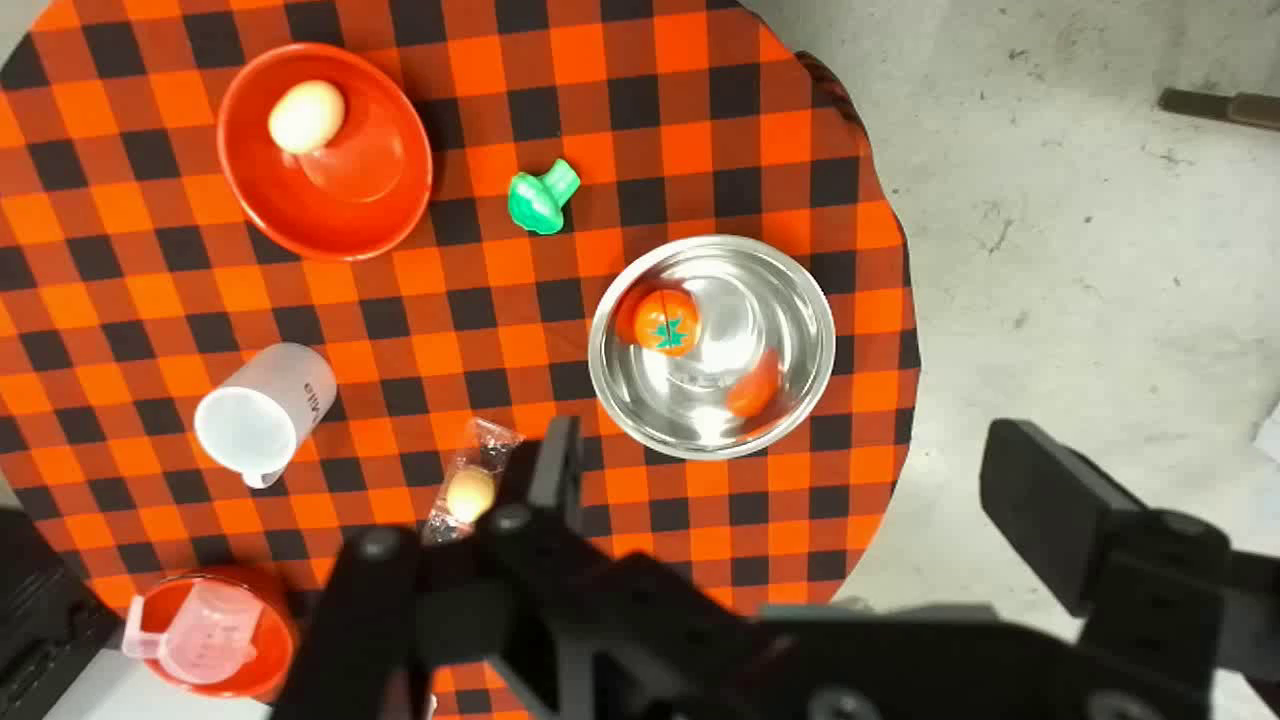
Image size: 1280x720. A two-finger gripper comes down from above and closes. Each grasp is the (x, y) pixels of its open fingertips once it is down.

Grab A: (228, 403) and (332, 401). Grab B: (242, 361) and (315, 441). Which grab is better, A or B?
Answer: B

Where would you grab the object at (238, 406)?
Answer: [[222, 375], [309, 443]]

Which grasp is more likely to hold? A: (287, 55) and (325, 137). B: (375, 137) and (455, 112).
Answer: B

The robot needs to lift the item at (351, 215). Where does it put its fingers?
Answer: [[275, 37], [336, 154]]

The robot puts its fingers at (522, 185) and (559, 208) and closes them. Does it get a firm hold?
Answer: No

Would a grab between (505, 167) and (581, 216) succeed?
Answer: Yes

